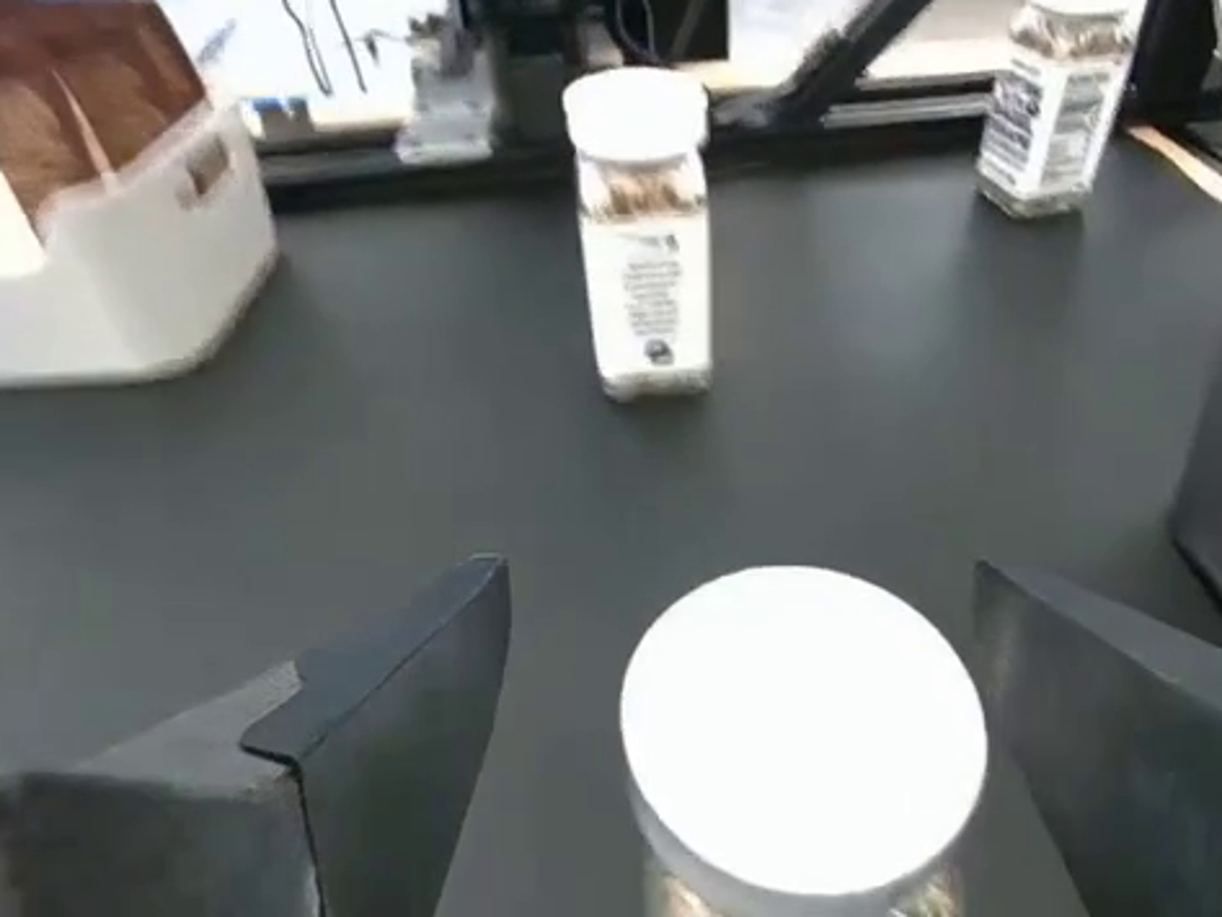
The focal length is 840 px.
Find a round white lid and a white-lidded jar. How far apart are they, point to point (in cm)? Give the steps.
Round white lid: pixel (799, 706), depth ≈ 10.6 cm
White-lidded jar: pixel (639, 107), depth ≈ 26.7 cm
Offset in the image plane ≈ 14.7 cm
Depth offset = 26.7 - 10.6 = 16.1 cm
Straight-line distance = √(offset in the image plane² + depth offset²) = √(14.7² + 16.1²) = 21.8 cm
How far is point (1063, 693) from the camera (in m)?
0.086
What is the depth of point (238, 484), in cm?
29.7
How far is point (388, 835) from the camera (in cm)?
7.2
